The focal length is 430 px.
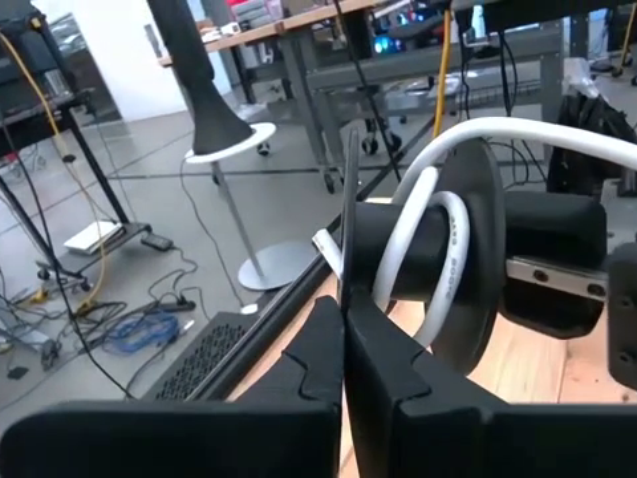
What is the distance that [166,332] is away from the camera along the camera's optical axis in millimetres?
1824

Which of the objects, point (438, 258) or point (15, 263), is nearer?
point (438, 258)

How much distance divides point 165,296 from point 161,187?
1823mm

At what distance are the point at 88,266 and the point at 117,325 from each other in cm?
66.5

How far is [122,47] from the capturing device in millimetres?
4929

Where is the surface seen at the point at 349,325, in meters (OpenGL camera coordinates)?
(0.006, -0.017, -0.086)

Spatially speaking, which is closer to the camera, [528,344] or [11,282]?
[528,344]

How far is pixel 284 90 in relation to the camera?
3.480m

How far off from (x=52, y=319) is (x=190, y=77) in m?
1.521

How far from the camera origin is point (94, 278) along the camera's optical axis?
2.484 metres

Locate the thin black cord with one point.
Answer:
(365, 88)

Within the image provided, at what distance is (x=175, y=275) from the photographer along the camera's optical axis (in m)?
2.275

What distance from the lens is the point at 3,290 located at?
101.81 inches

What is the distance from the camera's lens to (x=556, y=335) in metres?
0.190

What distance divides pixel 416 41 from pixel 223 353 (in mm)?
1944

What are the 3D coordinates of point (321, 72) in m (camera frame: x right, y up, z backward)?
(0.015, 0.880, -2.278)

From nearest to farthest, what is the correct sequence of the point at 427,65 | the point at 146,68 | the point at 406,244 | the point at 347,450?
1. the point at 406,244
2. the point at 347,450
3. the point at 427,65
4. the point at 146,68

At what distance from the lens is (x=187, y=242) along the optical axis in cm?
258.9
